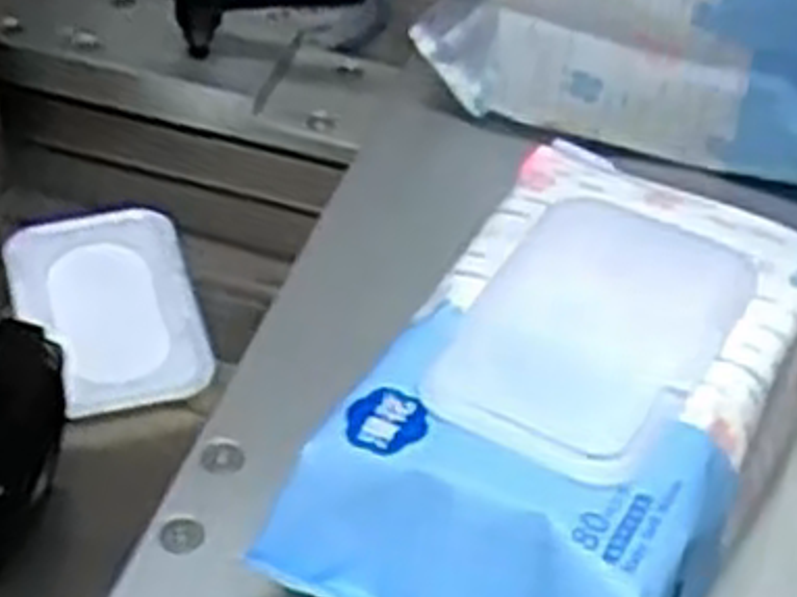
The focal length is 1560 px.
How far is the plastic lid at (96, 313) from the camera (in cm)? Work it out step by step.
Edge pixels: (83, 215), (132, 411)
Real size ~ 7.3 cm
Size in pixels = sqrt((132 - 83)**2 + (411 - 215)**2) = 202 px
Distance = focal length * real size / size in pixels = 1560 * 7.3 / 202 = 56.4 cm
